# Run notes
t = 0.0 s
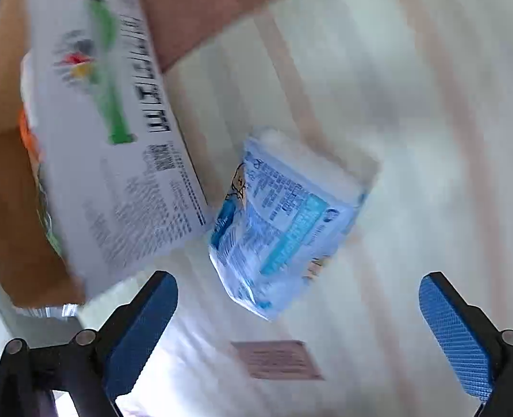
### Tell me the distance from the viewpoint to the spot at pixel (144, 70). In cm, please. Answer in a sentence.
That's 17.9 cm.

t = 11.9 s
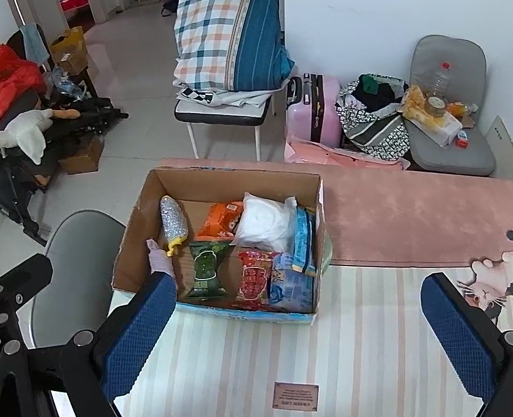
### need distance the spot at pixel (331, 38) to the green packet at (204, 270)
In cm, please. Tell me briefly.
About 109.8 cm.

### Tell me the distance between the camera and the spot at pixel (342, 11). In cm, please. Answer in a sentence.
I'd say 96.9 cm.

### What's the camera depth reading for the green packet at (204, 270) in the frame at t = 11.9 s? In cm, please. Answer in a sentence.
The depth is 50.5 cm.

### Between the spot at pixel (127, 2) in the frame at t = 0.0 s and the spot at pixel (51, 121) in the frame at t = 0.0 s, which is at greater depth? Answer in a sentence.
It would be the spot at pixel (127, 2) in the frame at t = 0.0 s.

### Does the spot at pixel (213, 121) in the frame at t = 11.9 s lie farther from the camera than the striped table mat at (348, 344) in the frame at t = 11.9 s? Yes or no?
yes

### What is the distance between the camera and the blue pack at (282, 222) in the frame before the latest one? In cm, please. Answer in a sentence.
It's roughly 15.1 cm from the lens.

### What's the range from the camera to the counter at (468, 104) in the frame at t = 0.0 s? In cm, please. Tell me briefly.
Looks like 12.4 cm.

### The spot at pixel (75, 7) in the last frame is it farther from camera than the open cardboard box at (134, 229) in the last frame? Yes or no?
yes

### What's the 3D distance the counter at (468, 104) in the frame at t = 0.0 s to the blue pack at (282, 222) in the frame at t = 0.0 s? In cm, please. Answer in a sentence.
That's roughly 12.2 cm.

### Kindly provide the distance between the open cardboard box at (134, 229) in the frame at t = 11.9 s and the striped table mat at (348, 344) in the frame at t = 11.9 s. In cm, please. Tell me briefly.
~43.3 cm

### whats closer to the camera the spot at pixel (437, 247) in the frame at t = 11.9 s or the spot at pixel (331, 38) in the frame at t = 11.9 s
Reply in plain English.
Looks like the spot at pixel (437, 247) in the frame at t = 11.9 s.

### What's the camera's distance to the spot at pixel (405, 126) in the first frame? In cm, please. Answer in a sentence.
I'd estimate 14.6 cm.

